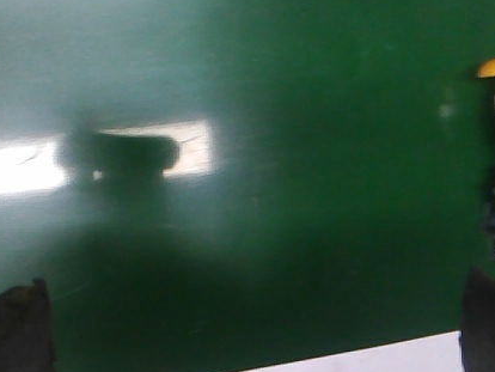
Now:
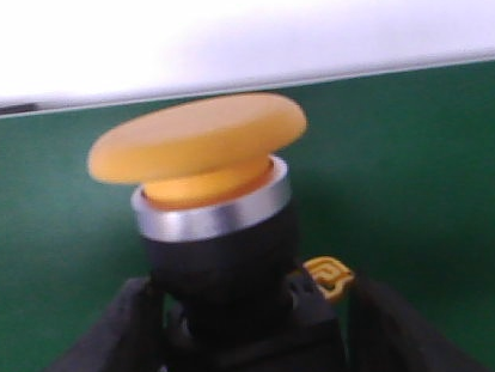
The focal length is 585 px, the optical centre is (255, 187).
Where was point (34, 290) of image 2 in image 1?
out of view
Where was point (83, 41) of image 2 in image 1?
out of view
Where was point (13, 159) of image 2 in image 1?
out of view
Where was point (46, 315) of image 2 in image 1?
out of view
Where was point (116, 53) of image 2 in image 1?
out of view
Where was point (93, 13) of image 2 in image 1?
out of view
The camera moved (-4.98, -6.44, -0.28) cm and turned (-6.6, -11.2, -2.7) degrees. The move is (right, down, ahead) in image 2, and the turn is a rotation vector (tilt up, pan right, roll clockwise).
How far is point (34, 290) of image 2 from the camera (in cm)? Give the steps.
In image 1: out of view, so can't triangulate
Estimated depth: about 20.8 cm
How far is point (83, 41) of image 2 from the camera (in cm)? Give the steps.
In image 1: out of view, so can't triangulate
Estimated depth: about 25.5 cm
